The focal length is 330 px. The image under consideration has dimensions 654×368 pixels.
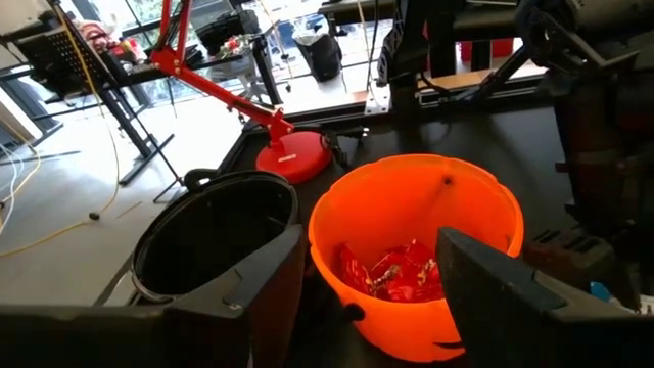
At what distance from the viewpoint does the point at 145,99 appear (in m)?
3.759

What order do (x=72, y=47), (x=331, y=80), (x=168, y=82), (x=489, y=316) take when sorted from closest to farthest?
(x=489, y=316) → (x=72, y=47) → (x=331, y=80) → (x=168, y=82)

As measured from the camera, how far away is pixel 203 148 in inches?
108.53

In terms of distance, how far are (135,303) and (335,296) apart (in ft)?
0.907

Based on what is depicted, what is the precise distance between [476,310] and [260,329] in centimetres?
4.9

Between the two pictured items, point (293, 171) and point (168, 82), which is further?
point (168, 82)

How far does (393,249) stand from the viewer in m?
0.390

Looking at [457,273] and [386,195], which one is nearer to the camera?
[457,273]

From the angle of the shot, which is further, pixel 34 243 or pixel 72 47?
pixel 34 243

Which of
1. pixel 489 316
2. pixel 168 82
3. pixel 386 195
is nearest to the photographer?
pixel 489 316

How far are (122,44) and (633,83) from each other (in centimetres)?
287.7

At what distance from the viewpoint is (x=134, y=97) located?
376.7 centimetres

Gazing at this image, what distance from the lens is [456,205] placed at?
1.119ft

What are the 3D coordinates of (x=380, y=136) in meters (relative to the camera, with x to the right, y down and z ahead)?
(0.098, -0.099, 0.644)

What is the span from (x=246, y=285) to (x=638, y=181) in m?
0.311

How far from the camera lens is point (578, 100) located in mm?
248

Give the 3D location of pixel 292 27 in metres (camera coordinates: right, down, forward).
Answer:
(-0.365, -1.566, 3.219)

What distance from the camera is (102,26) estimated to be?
215.5cm

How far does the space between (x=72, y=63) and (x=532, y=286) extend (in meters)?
2.523

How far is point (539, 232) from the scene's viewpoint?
0.394 metres

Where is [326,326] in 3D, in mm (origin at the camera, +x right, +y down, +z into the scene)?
(-4, 156, 369)

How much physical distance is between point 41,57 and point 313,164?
2222 millimetres

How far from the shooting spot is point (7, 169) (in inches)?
137.62
